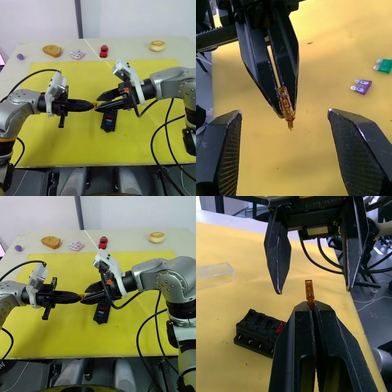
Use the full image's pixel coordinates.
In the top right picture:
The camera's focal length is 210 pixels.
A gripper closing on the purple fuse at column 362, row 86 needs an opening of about 18 mm.
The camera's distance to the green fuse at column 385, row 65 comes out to 248 mm.
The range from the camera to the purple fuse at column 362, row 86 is 244 mm.
